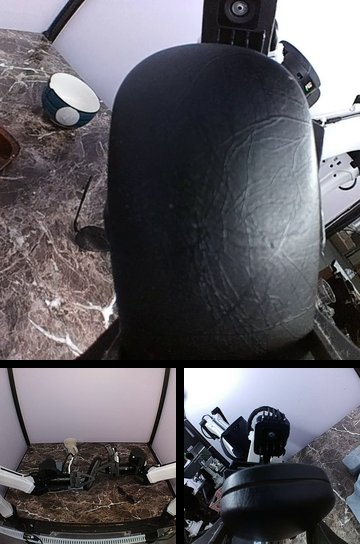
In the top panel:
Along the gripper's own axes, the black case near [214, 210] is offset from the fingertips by 0.3 cm to the left, 5.7 cm up and 1.2 cm back.
